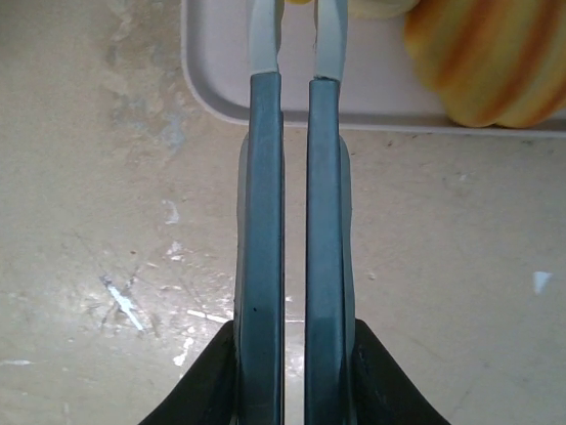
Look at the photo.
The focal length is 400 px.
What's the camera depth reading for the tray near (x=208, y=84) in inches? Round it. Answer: 8 inches
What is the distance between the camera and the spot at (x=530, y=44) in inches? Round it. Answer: 6 inches
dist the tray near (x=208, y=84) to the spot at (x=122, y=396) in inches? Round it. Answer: 8 inches
